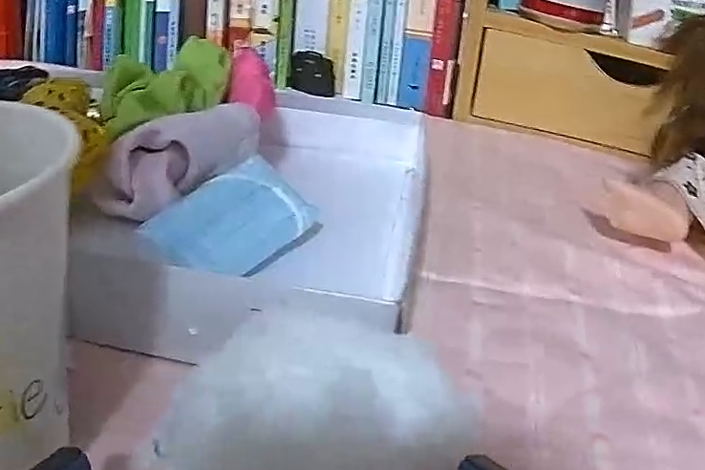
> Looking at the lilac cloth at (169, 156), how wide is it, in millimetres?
32 mm
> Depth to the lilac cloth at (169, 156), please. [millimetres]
280 mm
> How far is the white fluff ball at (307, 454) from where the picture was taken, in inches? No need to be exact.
6 in
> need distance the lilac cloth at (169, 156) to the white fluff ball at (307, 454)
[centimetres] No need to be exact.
17 cm
